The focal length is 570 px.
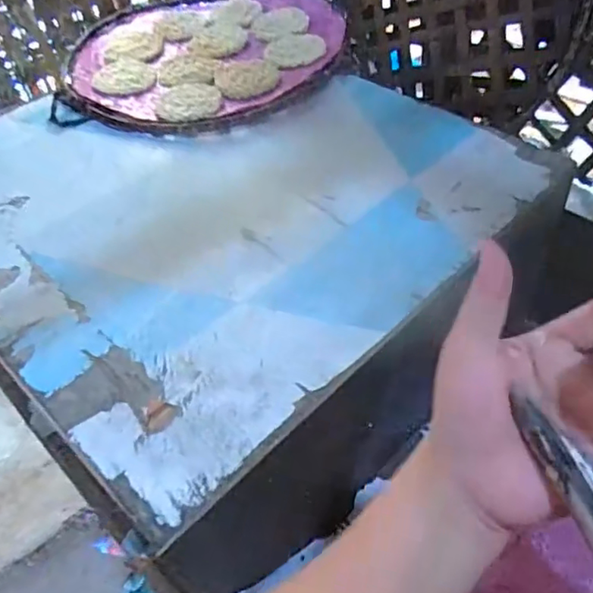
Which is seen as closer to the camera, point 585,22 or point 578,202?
point 585,22

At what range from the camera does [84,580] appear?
4.146ft

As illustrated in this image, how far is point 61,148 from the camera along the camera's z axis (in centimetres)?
66.2

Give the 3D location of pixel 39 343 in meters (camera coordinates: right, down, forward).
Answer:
(-0.210, 0.039, 0.468)

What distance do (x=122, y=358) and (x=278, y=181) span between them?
0.250 metres

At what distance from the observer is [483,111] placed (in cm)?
80.5

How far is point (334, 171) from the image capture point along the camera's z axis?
1.958 ft

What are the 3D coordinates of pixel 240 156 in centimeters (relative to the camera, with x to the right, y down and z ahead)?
(-6.2, -15.3, 63.0)

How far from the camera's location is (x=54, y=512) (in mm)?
1308

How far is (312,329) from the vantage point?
18.08 inches

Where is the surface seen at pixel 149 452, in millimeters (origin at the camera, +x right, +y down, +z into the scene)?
(-101, 108, 395)

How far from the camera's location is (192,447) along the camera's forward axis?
15.60 inches

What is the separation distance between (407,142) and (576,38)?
0.244 metres

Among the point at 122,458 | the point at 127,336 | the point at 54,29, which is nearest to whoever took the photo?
the point at 122,458

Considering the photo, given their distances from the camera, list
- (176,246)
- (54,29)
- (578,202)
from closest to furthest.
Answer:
(176,246), (578,202), (54,29)

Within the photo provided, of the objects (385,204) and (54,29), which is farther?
(54,29)

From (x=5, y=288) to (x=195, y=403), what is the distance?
22.6 cm

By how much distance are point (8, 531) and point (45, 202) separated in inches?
37.67

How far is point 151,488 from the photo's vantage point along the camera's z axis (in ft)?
1.233

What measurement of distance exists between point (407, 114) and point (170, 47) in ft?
1.186

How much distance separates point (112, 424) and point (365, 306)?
213mm

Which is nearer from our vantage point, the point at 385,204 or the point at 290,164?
the point at 385,204

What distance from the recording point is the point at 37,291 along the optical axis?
510mm
